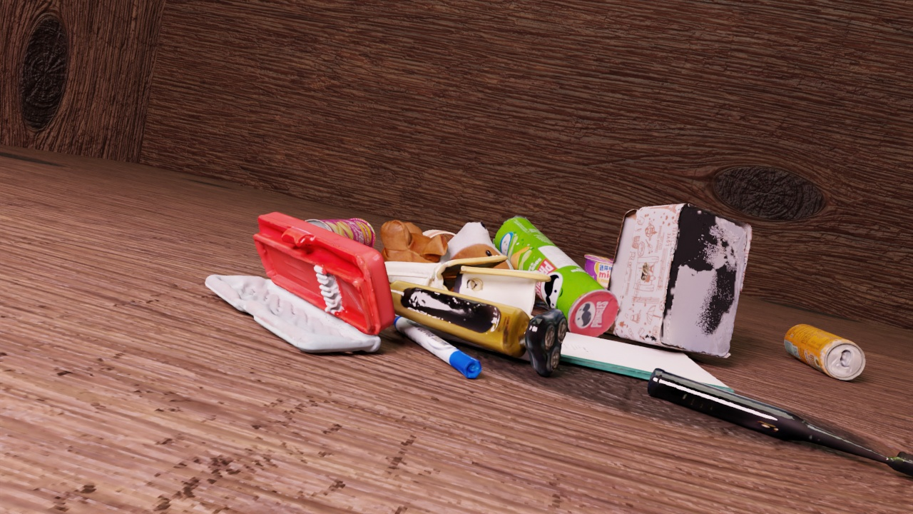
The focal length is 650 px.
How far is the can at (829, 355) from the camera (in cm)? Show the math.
Edges: (784, 337), (864, 368)
Physical span parallel to the image plane ~ 13.0 cm
Span in the image = sqrt((864 - 784)**2 + (368 - 337)**2) = 86 px
Depth = focal length * physical span / span in the image = 650 * 13.0 / 86 = 98.3 cm
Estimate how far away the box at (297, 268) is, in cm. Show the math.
Edges: (253, 235), (394, 320)
Physical span parallel to the image plane ~ 14.6 cm
Span in the image = sqrt((394 - 253)**2 + (320 - 235)**2) = 165 px
Depth = focal length * physical span / span in the image = 650 * 14.6 / 165 = 57.5 cm
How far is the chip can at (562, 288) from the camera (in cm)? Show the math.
Edges: (497, 230), (609, 328)
Physical span parallel to the image plane ~ 20.3 cm
Span in the image = sqrt((609 - 497)**2 + (328 - 230)**2) = 149 px
Depth = focal length * physical span / span in the image = 650 * 20.3 / 149 = 88.6 cm
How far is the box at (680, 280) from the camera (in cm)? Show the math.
Edges: (691, 204), (662, 346)
Physical span parallel to the image plane ~ 19.2 cm
Span in the image = sqrt((691 - 662)**2 + (346 - 204)**2) = 145 px
Depth = focal length * physical span / span in the image = 650 * 19.2 / 145 = 86.1 cm
